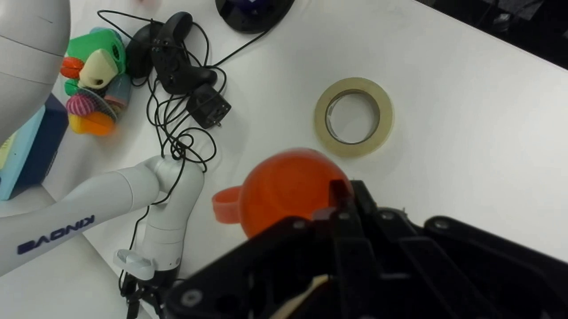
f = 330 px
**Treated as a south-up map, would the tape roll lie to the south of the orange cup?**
yes

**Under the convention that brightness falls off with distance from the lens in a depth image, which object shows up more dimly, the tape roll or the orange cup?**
the tape roll

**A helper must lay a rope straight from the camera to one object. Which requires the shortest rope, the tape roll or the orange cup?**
the orange cup

